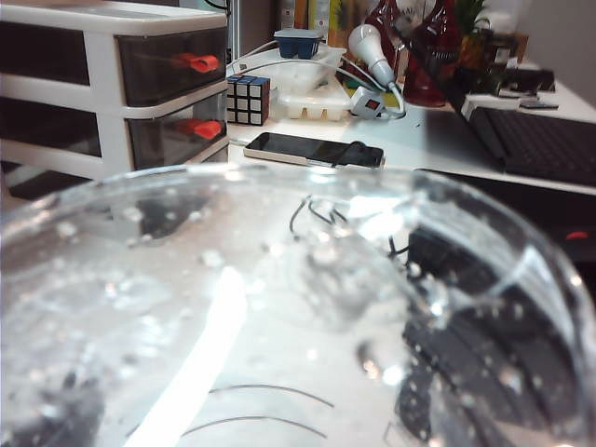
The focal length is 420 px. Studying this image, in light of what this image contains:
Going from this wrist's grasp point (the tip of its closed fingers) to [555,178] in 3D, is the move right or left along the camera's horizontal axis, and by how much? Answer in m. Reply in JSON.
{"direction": "right", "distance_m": 0.300}

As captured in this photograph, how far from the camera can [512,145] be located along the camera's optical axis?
0.567 m

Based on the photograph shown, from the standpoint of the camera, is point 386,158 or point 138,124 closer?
point 138,124

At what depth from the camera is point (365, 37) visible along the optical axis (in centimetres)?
78.9

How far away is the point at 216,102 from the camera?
35.2 cm

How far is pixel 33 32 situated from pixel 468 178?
422 millimetres

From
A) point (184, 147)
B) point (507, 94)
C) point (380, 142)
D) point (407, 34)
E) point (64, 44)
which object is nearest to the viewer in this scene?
point (64, 44)

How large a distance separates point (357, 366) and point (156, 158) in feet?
0.640

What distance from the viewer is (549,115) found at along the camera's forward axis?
79.6 cm

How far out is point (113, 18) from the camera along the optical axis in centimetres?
24.8

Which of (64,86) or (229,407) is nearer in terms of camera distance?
(229,407)

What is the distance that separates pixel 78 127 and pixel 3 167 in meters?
0.095

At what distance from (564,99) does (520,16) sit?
0.649 meters

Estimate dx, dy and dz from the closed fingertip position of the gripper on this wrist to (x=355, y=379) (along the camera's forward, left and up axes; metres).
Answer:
(0.136, -0.036, -0.047)

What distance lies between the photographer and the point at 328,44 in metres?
0.811

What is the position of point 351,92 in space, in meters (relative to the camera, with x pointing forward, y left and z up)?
(0.736, -0.079, 0.230)

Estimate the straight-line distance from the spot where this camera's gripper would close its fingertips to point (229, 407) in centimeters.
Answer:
12.9

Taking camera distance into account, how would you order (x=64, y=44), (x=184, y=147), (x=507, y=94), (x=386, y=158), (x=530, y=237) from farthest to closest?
1. (x=507, y=94)
2. (x=386, y=158)
3. (x=530, y=237)
4. (x=184, y=147)
5. (x=64, y=44)

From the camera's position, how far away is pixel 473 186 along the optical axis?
0.457 meters

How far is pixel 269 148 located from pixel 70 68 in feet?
0.858

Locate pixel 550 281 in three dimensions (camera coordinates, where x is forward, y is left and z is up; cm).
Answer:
(31.5, -18.2, -4.2)

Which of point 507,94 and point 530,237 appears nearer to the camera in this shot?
point 530,237

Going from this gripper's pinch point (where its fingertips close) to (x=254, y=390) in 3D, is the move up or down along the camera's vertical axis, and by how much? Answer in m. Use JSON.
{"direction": "down", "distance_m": 0.048}

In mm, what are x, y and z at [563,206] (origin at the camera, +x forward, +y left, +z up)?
(432, -262, 19)

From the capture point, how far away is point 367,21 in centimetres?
89.7

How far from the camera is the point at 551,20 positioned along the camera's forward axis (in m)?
1.616

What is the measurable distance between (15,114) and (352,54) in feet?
2.099
